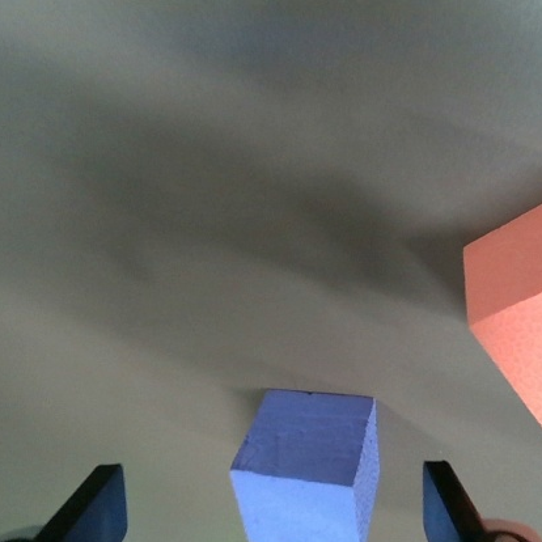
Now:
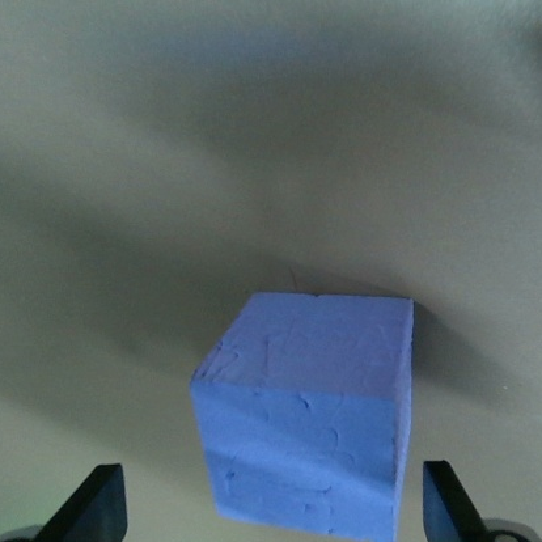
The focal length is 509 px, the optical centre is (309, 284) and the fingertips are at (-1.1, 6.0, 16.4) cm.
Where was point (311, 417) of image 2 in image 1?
[305, 494]
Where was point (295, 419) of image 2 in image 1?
[295, 495]
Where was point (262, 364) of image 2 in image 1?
[275, 457]
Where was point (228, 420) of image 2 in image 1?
[255, 493]
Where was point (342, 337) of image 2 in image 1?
[325, 433]
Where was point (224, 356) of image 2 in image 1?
[250, 449]
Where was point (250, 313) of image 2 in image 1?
[266, 410]
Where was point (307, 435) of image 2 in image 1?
[303, 503]
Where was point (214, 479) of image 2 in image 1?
[246, 524]
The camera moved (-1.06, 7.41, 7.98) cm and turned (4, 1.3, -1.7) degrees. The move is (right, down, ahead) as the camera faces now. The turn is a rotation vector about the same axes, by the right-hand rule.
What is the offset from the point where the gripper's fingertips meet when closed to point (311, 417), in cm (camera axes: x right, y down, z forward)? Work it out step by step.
Same point in image 1: (305, 494)
Lens distortion: small
Corrected for the turn = (305, 494) rotated by (-4, -1.3, 1.7) degrees = (286, 537)
Parallax in y = 537 − 417 = 120 px
Pixels from centre = 537 − 284 = 253 px
Depth = (focal length × move down − pixels from centre × move ahead) / parallax = (509 × 7.41 − 253 × 7.98) / 120 = (3771.69 − 2018.94) / 120 = 1752.75 / 120 = 14.6 cm
Right of the camera = (x − centre x) × depth / focal length = (311 − 309) × 14.6 / 509 = 0.1 cm
Down from the camera = (y − centre y) × depth / focal length = (417 − 284) × 14.6 / 509 = 3.8 cm
From the fingertips = (right, down, depth) − fingertips = (0.1, 3.8, 14.6) − (-1.1, 6.0, 16.4) = (1.2, -2.2, -1.8) cm
Between the fingers? no
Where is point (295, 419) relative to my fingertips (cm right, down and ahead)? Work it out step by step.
Same point in image 1: (295, 495)
Lens distortion: small
Corrected for the turn = (295, 495) rotated by (-4, -1.3, 1.7) degrees = (276, 537)
Parallax in y = 537 − 419 = 118 px
Pixels from centre = 537 − 284 = 253 px
Depth = (focal length × move down − pixels from centre × move ahead) / parallax = (509 × 7.41 − 253 × 7.98) / 118 = (3771.69 − 2018.94) / 118 = 1752.75 / 118 = 14.9 cm
Right of the camera = (x − centre x) × depth / focal length = (295 − 309) × 14.9 / 509 = -0.4 cm
Down from the camera = (y − centre y) × depth / focal length = (419 − 284) × 14.9 / 509 = 4.0 cm
From the fingertips = (right, down, depth) − fingertips = (-0.4, 4.0, 14.9) − (-1.1, 6.0, 16.4) = (0.7, -2.0, -1.5) cm
Between the fingers? no
